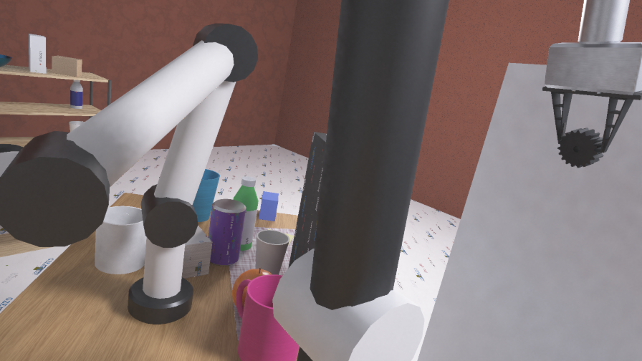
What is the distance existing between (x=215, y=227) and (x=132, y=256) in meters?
0.15

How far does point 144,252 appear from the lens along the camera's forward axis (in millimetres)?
760

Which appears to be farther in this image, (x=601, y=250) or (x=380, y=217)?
(x=601, y=250)

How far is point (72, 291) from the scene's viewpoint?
66.1cm

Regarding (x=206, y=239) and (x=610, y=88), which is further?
(x=206, y=239)

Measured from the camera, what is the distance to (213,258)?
0.81 meters

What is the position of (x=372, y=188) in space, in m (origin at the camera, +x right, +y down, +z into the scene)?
(0.038, 0.006, 0.305)

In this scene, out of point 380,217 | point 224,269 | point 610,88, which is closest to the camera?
point 380,217

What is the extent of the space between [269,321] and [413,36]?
41.8cm

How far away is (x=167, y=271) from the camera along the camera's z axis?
619mm

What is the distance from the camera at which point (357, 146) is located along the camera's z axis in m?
0.30

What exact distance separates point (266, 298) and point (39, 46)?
189.8cm

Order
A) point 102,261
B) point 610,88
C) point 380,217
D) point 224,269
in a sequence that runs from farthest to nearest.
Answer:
point 224,269 > point 102,261 > point 610,88 > point 380,217

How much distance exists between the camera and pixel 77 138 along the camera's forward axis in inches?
13.63

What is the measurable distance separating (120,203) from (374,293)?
863 mm

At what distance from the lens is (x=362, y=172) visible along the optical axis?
0.993ft

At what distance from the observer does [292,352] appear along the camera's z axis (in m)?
0.58

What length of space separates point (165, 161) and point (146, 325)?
0.825 feet

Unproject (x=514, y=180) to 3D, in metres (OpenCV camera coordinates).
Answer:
(0.475, 0.001, 1.003)

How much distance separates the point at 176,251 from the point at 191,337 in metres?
0.13

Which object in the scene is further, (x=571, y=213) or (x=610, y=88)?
(x=571, y=213)

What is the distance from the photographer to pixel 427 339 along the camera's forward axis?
1327 millimetres

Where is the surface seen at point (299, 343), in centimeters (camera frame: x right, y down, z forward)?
(-1.9, 14.9, 37.5)
